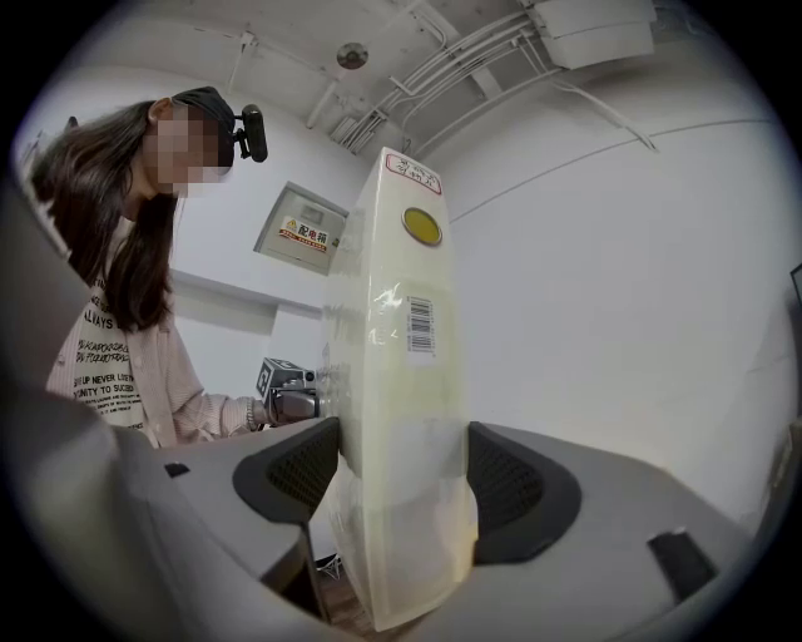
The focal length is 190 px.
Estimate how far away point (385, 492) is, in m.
0.073
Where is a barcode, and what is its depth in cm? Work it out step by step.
Location: (421, 311)
Opposite edges: (421, 299), (421, 351)
Size in the image = 351 - 299 = 52 px
True size: about 2.8 cm
Depth = focal length * true size / size in the image = 190 * 2.8 / 52 = 10.2 cm
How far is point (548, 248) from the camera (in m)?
0.676
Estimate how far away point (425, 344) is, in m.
0.097
